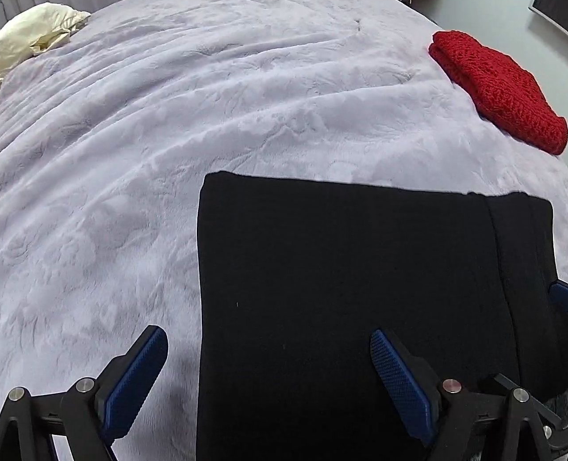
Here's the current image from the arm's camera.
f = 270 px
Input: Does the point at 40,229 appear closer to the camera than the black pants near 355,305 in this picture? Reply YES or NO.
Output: NO.
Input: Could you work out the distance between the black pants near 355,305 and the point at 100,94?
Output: 351 mm.
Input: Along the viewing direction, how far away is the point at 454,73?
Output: 330 mm.
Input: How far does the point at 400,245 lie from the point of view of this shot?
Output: 130 mm.
